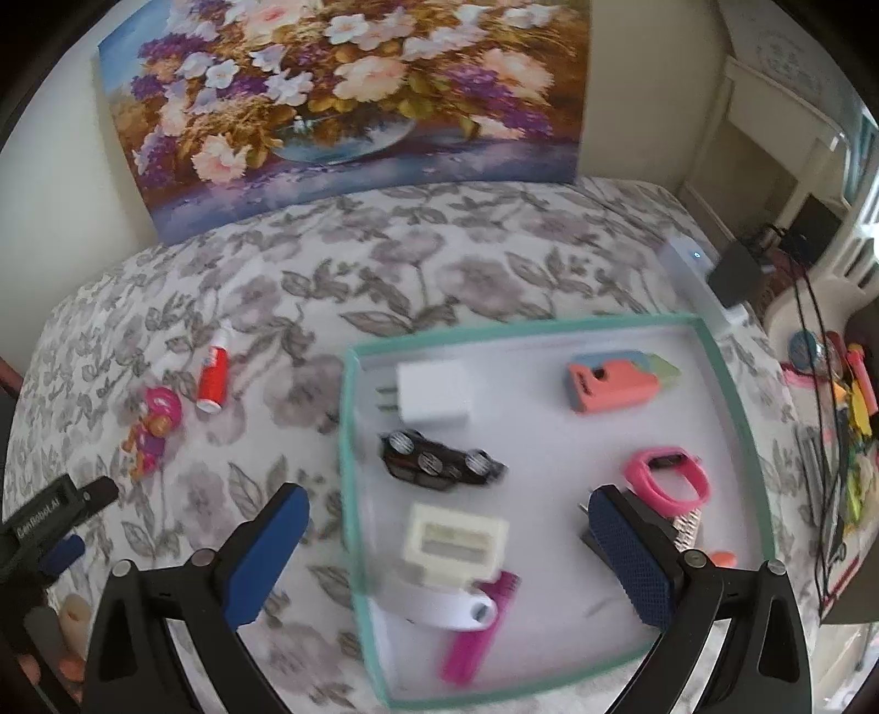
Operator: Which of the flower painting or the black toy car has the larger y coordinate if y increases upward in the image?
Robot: the flower painting
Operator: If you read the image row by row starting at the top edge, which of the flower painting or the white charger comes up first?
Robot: the flower painting
